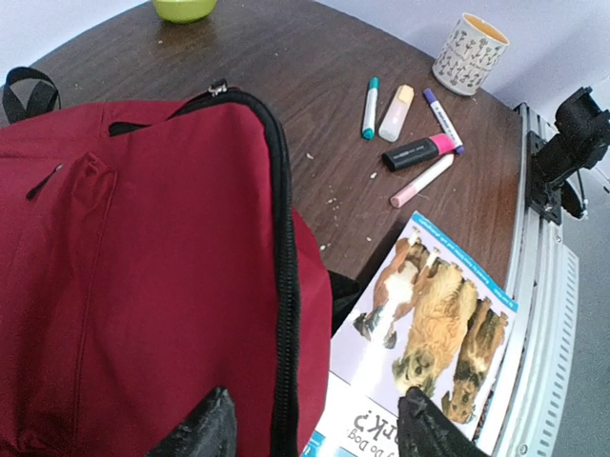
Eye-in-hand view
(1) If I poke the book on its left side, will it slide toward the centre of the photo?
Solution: No
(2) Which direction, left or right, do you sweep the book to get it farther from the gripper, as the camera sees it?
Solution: Right
